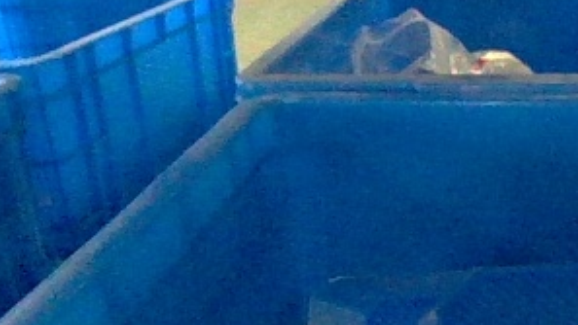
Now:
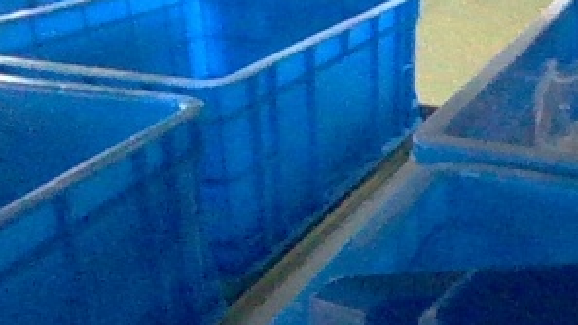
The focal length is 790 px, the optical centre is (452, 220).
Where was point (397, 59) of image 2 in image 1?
[217, 45]
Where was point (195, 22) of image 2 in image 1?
out of view
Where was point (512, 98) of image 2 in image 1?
[331, 60]
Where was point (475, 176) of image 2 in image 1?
[298, 103]
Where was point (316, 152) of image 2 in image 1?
[145, 135]
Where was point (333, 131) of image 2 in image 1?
[160, 114]
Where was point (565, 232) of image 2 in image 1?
[386, 143]
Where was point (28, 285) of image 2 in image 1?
out of view
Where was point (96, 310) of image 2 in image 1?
out of view
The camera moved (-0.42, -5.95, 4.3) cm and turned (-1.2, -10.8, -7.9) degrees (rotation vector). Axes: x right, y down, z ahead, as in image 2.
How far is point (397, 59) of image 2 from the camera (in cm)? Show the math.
In image 1: (217, 45)
Lens distortion: small
Corrected for the turn = (217, 45) rotated by (1.2, 10.8, 7.9) degrees = (397, 14)
Shift in y = 14 - 59 = -45 px
Pixels from centre = 14 - 220 = -206 px
Depth = (focal length * move down - pixels from centre * move ahead) / shift = (790 * (-5.95) - (-206) * 4.3) / (-45) = (-4700.5 - (-885.8)) / (-45) = -3814.7 / (-45) = 84.8 cm
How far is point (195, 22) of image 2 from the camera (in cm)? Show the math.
In image 1: out of view, so can't triangulate
Depth: about 96.2 cm
